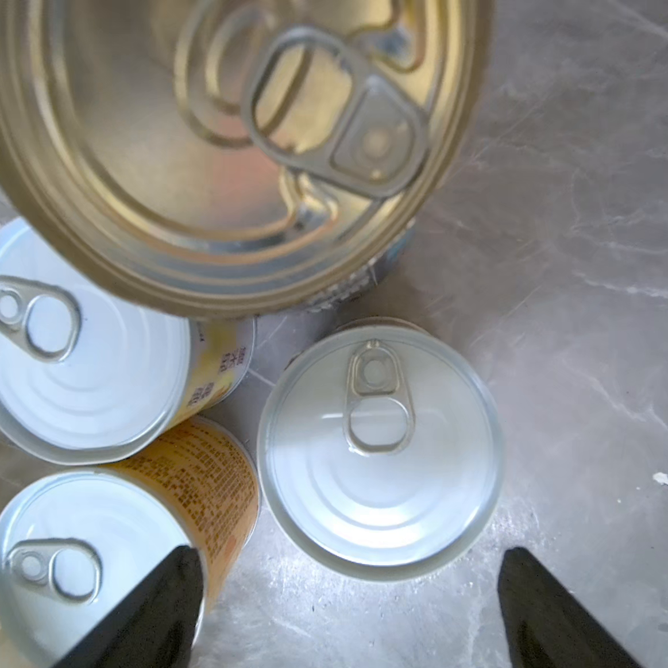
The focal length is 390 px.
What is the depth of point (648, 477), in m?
0.177
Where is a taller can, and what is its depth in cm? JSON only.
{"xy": [219, 147], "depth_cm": 6.9}
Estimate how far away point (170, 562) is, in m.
0.087
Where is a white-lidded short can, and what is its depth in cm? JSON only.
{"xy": [380, 446], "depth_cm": 12.3}
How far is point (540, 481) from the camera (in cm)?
18.1
